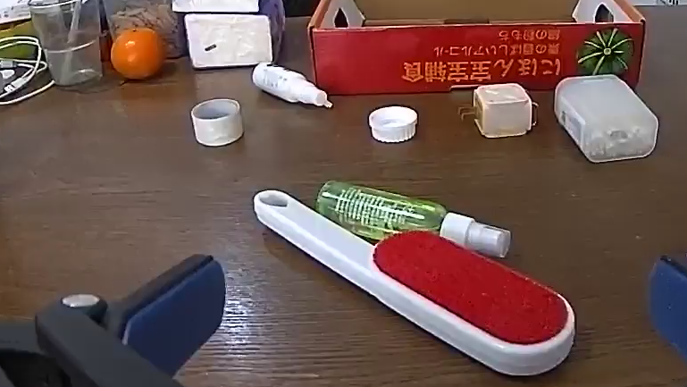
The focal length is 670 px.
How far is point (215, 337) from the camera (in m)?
0.36
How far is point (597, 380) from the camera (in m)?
0.33
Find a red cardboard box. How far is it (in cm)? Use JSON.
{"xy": [459, 29], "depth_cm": 64.1}
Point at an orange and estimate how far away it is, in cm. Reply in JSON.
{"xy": [137, 54], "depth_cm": 70.4}
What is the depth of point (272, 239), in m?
0.45
